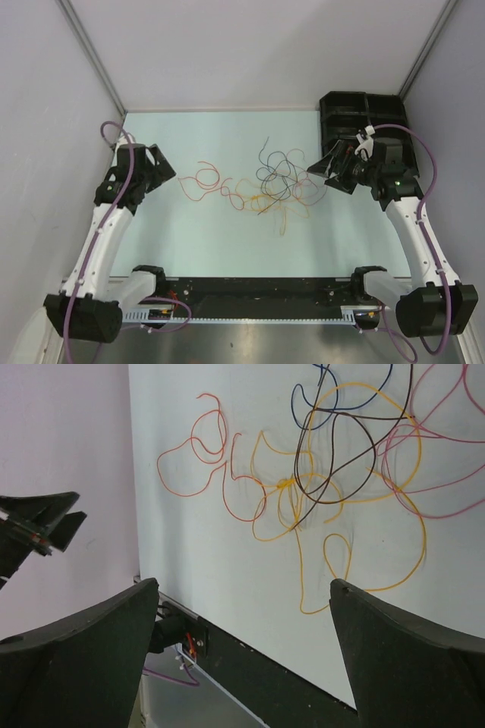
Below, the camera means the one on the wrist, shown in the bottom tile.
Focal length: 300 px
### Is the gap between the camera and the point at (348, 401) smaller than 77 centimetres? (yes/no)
yes

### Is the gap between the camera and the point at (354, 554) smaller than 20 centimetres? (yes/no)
no

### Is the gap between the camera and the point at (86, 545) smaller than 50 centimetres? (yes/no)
no

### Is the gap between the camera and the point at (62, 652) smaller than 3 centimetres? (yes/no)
no

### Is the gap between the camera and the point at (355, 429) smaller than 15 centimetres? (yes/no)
no

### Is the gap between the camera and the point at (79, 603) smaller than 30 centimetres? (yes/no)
no

